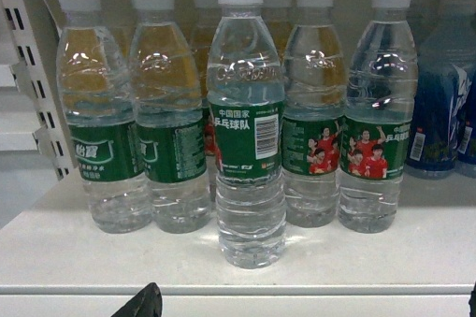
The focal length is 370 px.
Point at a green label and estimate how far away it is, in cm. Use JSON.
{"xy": [107, 150], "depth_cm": 34.1}
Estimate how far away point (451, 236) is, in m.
0.381
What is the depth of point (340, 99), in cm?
33.7
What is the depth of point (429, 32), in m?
0.459
